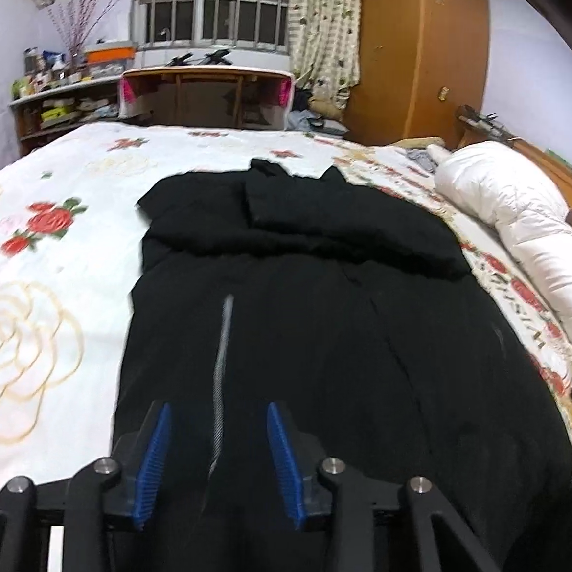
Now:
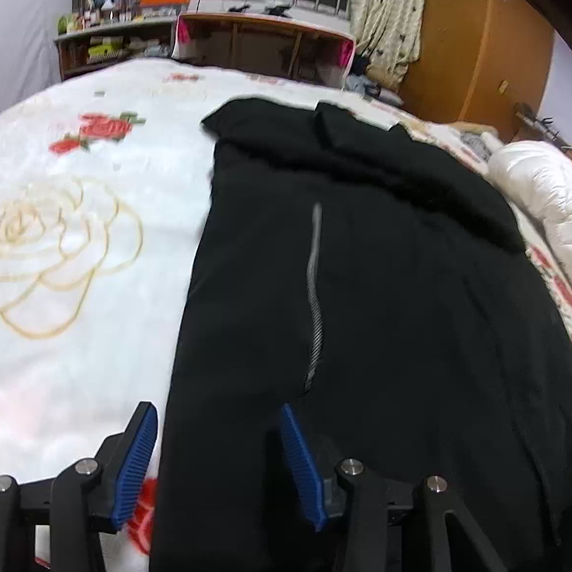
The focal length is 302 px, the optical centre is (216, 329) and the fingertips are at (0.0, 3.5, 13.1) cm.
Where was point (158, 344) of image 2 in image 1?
[99, 446]
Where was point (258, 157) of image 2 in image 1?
[179, 250]
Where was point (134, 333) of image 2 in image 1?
[81, 437]
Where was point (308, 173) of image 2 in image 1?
[228, 257]
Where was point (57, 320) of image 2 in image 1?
[21, 428]
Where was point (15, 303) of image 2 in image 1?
out of view
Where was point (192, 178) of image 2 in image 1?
[123, 276]
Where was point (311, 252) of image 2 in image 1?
[218, 353]
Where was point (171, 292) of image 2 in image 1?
[106, 400]
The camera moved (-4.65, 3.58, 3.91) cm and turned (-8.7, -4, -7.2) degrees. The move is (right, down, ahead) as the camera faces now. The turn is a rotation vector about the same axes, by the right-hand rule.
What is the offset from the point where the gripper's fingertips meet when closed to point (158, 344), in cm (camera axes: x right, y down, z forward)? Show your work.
In image 1: (99, 446)
Lens distortion: too large to triangulate
Estimated depth ~ 18.3 cm
Right of the camera = (x - centre x) * depth / focal length = (158 - 216) * 18.3 / 302 = -3.5 cm
Down from the camera = (y - centre y) * depth / focal length = (344 - 329) * 18.3 / 302 = 0.9 cm
From the fingertips = (right, down, depth) - fingertips = (-3.5, 0.9, 18.3) - (0.0, 3.5, 13.1) = (-3.5, -2.6, 5.2) cm
Between the fingers? no
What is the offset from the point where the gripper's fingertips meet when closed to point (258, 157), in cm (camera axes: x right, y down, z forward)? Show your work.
In image 1: (179, 250)
Lens distortion: too large to triangulate
Estimated depth ~ 27.1 cm
Right of the camera ~ 4.2 cm
Down from the camera ~ -17.7 cm
From the fingertips = (right, down, depth) - fingertips = (4.2, -17.7, 27.1) - (0.0, 3.5, 13.1) = (4.2, -21.2, 14.0) cm
Between the fingers? no
